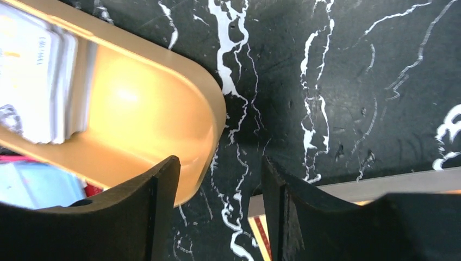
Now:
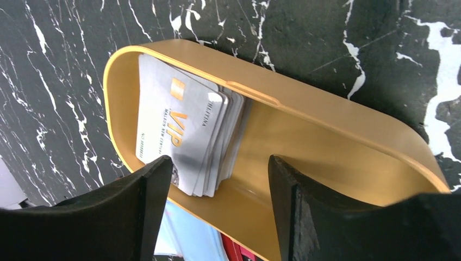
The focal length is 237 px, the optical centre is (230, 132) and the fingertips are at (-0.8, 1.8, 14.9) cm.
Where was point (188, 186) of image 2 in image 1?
[32, 133]
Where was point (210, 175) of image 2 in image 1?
[55, 119]
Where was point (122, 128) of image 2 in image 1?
out of view
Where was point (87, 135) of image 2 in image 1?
out of view
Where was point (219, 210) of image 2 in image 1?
[72, 155]
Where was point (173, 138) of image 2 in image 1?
[8, 79]
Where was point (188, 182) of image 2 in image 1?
[32, 128]
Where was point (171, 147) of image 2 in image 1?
[8, 89]
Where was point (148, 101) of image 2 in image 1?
out of view
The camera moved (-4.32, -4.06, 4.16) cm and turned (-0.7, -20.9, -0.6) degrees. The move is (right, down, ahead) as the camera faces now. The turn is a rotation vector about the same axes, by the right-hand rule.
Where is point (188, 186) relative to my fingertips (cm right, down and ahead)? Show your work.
Match in image 1: (32, 133)
Lens distortion: small
With the camera's turn undone = (32, 133) rotated by (0.7, 20.9, 0.6) degrees = (149, 129)
Disparity in y = 129 − 186 = -57 px
Pixels from centre = 129 − 132 = -3 px
Depth = (focal length × move down − pixels from centre × move ahead) / disparity = (237 × (-4.06) − (-3) × 4.16) / (-57) = (-962.22 − (-12.48)) / (-57) = -949.74 / (-57) = 16.7 cm
Right of the camera = (x − centre x) × depth / focal length = (188 − 230) × 16.7 / 237 = -3.0 cm
Down from the camera = (y − centre y) × depth / focal length = (186 − 132) × 16.7 / 237 = 3.8 cm
Offset = (right, down, depth) − fingertips = (-3.0, 3.8, 16.7) − (-0.8, 1.8, 14.9) = (-2.2, 2.0, 1.8) cm
Would closing now pinch that exact spot? no
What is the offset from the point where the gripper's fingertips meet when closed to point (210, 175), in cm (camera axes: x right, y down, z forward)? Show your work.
Match in image 1: (55, 119)
Lens distortion: small
With the camera's turn undone = (55, 119) rotated by (0.7, 20.9, 0.6) degrees = (164, 117)
Disparity in y = 117 − 175 = -58 px
Pixels from centre = 117 − 132 = -15 px
Depth = (focal length × move down − pixels from centre × move ahead) / disparity = (237 × (-4.06) − (-15) × 4.16) / (-58) = (-962.22 − (-62.4)) / (-58) = -899.82 / (-58) = 15.5 cm
Right of the camera = (x − centre x) × depth / focal length = (210 − 230) × 15.5 / 237 = -1.3 cm
Down from the camera = (y − centre y) × depth / focal length = (175 − 132) × 15.5 / 237 = 2.8 cm
Offset = (right, down, depth) − fingertips = (-1.3, 2.8, 15.5) − (-0.8, 1.8, 14.9) = (-0.5, 1.0, 0.6) cm
Would closing now pinch that exact spot? maybe
